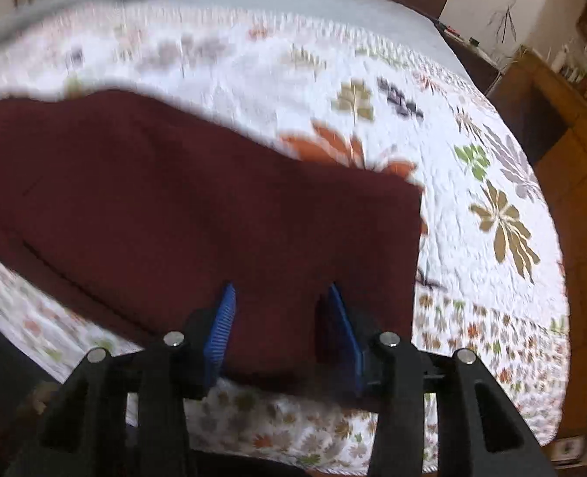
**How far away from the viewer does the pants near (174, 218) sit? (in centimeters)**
About 15.5 centimeters

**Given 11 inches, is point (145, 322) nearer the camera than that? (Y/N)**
Y

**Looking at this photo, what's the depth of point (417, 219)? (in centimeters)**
About 19.6 centimeters

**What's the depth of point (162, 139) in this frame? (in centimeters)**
About 18.2 centimeters

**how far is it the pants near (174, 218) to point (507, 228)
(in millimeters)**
About 321 millimeters

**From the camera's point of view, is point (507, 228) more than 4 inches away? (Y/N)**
Y

